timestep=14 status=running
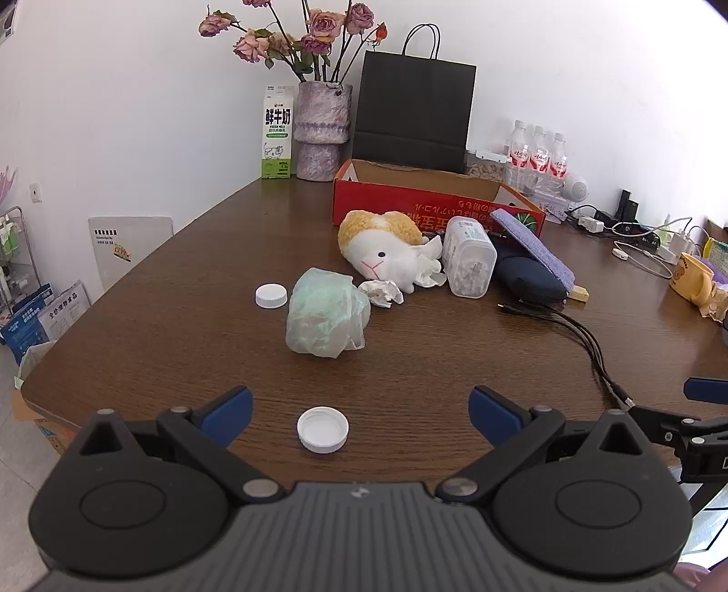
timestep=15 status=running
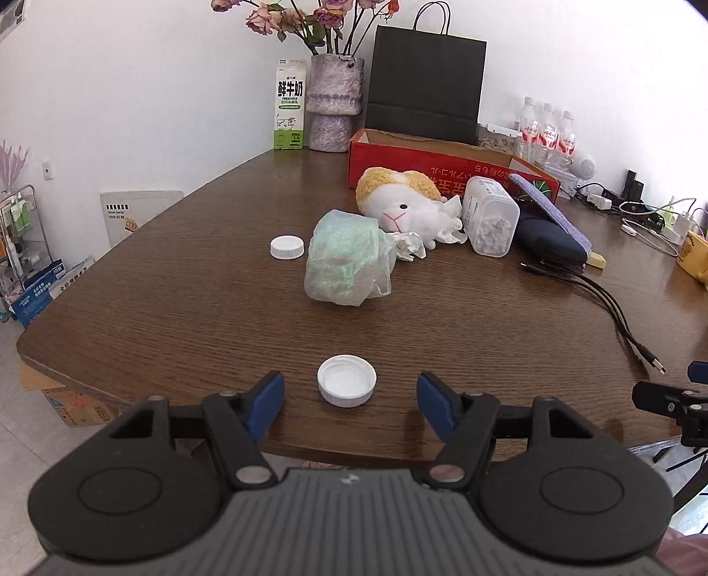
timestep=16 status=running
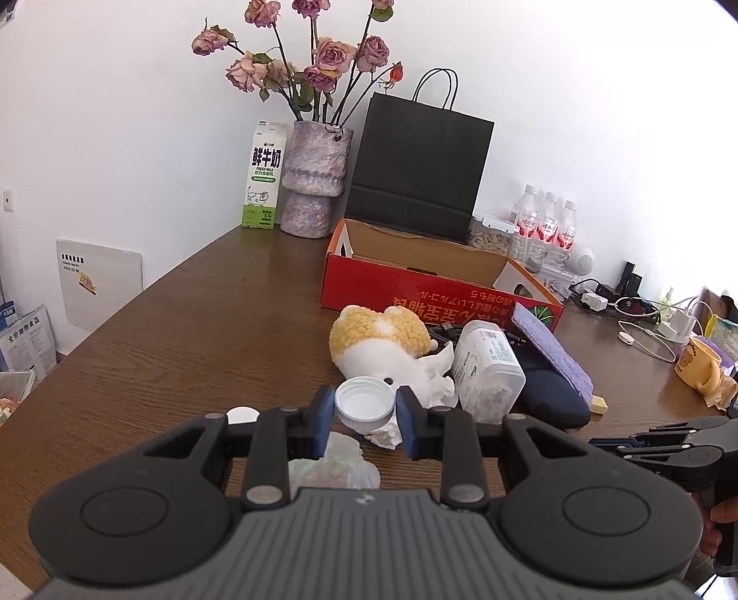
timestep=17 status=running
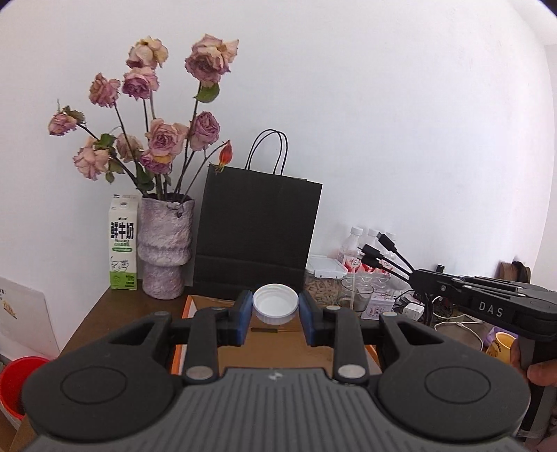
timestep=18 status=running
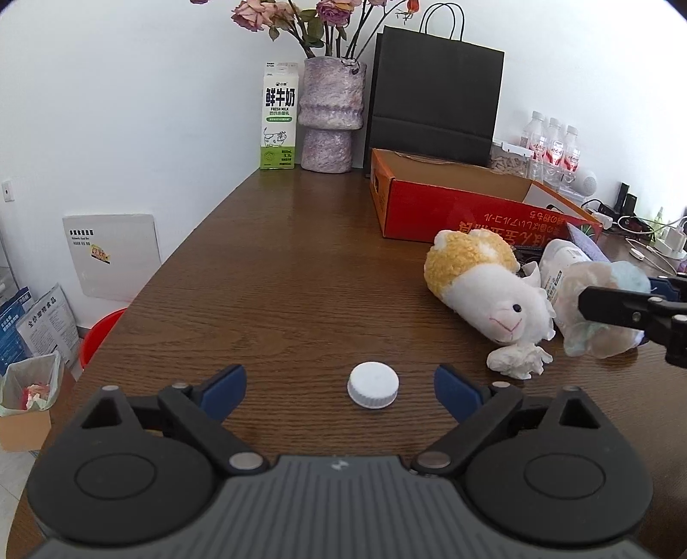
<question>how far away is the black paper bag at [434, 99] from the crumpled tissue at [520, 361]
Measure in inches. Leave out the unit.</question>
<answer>21.7</answer>
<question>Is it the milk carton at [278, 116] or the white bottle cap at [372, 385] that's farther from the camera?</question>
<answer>milk carton</answer>
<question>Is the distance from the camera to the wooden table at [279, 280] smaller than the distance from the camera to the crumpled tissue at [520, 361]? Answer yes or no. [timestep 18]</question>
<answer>No.</answer>
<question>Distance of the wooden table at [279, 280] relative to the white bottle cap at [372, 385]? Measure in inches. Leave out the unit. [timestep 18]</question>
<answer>5.5</answer>
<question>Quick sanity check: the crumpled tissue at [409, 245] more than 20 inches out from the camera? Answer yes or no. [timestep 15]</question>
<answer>No.</answer>
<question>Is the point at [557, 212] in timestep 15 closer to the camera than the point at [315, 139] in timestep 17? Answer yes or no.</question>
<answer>Yes.</answer>
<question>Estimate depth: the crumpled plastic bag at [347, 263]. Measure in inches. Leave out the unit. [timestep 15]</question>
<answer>7.8</answer>
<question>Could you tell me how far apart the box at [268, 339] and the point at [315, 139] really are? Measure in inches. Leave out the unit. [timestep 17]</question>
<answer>19.7</answer>
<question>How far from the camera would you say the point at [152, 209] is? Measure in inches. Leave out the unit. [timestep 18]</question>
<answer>30.6</answer>
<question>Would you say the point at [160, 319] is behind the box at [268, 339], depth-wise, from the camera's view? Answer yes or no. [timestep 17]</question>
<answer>No.</answer>
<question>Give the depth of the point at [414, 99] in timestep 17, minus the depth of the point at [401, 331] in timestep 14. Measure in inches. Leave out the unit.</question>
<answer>14.5</answer>
